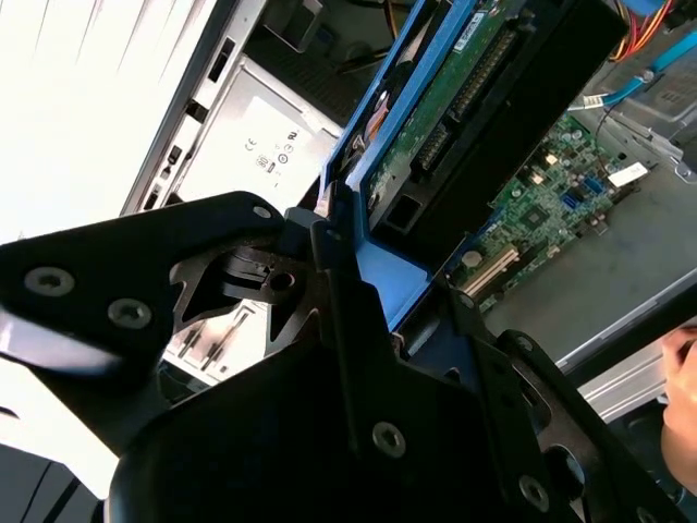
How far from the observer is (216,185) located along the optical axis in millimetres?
303

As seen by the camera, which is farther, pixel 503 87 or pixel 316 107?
pixel 316 107

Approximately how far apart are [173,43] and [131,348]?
0.777 feet

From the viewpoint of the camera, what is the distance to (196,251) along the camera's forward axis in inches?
3.55

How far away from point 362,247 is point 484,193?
0.037 meters

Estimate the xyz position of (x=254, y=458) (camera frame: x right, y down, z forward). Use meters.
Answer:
(-0.013, 0.028, 0.061)

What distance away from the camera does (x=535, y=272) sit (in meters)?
0.461

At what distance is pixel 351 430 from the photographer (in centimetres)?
6.6

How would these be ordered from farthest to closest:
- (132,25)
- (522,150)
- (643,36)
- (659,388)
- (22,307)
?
1. (659,388)
2. (132,25)
3. (643,36)
4. (522,150)
5. (22,307)

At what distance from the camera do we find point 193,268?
3.63 inches

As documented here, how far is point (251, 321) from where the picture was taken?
1.864 feet

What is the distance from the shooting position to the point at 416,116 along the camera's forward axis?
0.431 ft

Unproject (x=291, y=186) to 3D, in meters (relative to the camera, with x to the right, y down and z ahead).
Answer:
(-0.038, -0.050, 0.296)

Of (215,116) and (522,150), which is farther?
(215,116)

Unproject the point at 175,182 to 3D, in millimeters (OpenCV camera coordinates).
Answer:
(-120, -54, 301)

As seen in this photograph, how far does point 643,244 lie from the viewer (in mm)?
359

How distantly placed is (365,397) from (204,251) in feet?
0.151

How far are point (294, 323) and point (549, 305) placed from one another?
37.5cm

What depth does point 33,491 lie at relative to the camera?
1038 mm

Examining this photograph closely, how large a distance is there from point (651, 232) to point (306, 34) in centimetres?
32.0

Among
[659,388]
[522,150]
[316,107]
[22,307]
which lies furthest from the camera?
[659,388]

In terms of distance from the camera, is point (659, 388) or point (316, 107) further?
point (659, 388)

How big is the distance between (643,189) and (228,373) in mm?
562
